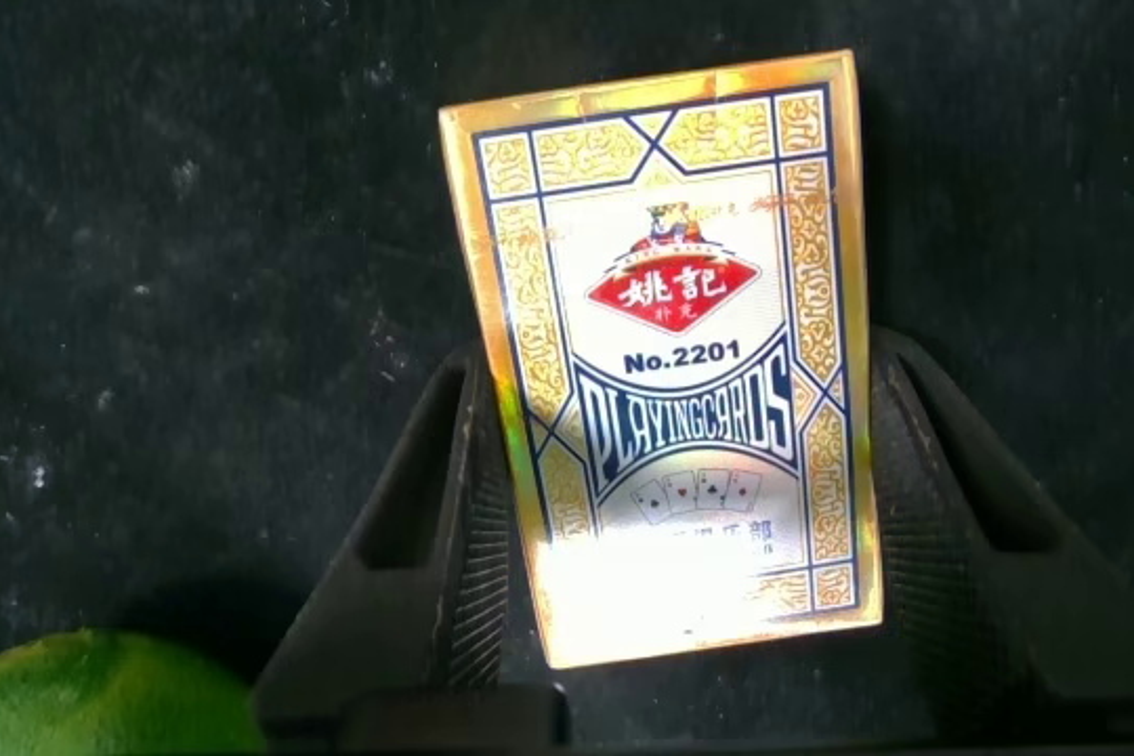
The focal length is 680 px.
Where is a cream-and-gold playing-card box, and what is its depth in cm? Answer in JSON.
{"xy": [658, 192], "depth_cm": 10.4}
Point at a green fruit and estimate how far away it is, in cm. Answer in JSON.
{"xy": [93, 691], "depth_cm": 10.6}
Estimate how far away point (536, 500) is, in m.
0.118
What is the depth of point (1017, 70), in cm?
11.4
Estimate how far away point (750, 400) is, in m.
0.114
